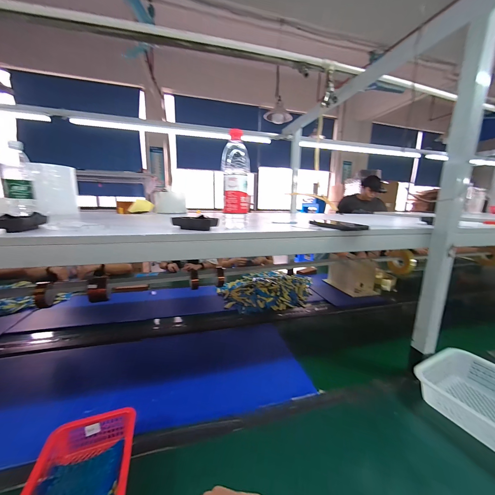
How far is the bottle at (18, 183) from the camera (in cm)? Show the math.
Endpoints: (13, 141), (20, 216)
Actual size ≈ 21.0 cm
Size in the image = √((20 - 13)² + (216 - 141)²) = 75 px
Focal length ≈ 220 px
Depth = focal length × actual size / size in the image = 220 × 21.0 / 75 = 61.6 cm
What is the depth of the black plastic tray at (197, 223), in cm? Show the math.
Endpoints: (171, 221), (218, 223)
Actual size ≈ 10.9 cm
Size in the image = √((218 - 171)² + (223 - 221)²) = 47 px
Depth = focal length × actual size / size in the image = 220 × 10.9 / 47 = 51.0 cm
